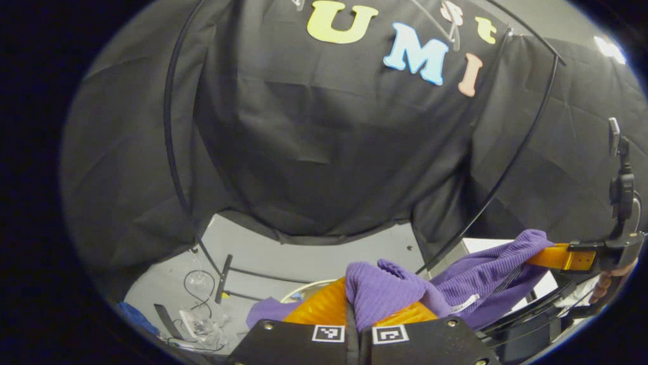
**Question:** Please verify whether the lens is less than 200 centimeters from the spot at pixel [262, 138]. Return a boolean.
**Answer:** True

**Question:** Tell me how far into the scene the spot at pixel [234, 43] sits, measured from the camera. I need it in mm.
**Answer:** 653 millimeters.

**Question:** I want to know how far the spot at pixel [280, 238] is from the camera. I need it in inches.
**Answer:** 43.6 inches.

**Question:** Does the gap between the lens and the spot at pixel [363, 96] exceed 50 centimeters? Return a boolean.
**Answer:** True

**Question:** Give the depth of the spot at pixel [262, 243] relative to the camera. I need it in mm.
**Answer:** 1058 millimeters.

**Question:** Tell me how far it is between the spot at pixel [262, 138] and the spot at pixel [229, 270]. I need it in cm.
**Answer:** 75.2 centimeters.

